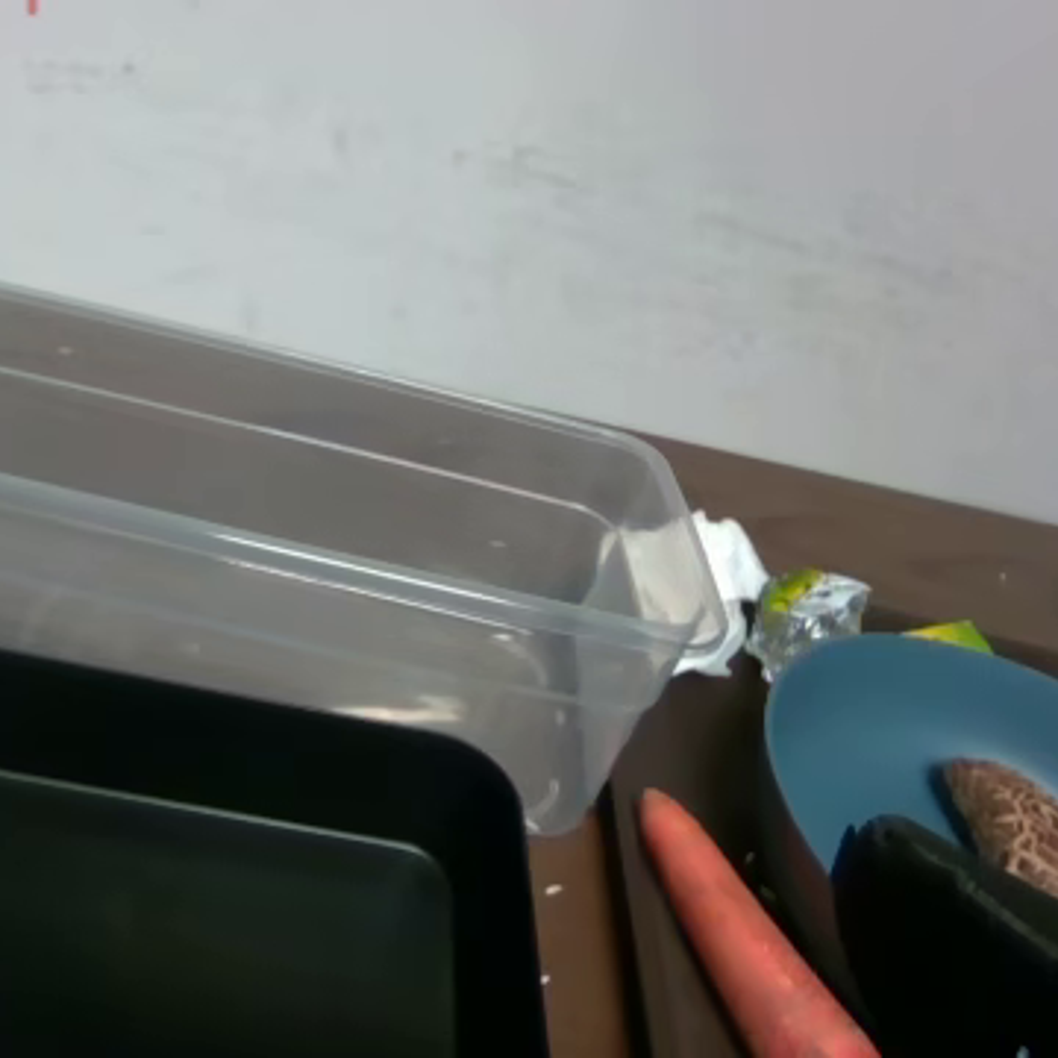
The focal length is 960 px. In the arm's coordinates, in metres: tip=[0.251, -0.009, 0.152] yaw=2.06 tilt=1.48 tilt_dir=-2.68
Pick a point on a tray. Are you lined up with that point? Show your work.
Tray: pixel (692, 753)
Going straight down, the gripper lands: below the picture
Gap right in the picture ≈ 0.157 m
Gap up in the picture ≈ 0.206 m
Picture right, in the arm's axes = (cos(yaw), sin(yaw)) = (cos(2.06), sin(2.06)) = (-0.470, 0.883)
Picture up, in the arm's axes = (-sin(yaw), cos(yaw)) = (-0.883, -0.470)
Move = gap right · picture right + gap up · picture up = 0.157 · (-0.470, 0.883) + 0.206 · (-0.883, -0.470) = (-0.256, 0.042) m
Target = tip + move = (0.251, -0.009) + (-0.256, 0.042) = (-0.005, 0.033) m
Length of the move = √((-0.256)² + 0.042²) = 0.259 m
Lined up (within 0.02 m)? 0.259 ≥ 0.02, so no
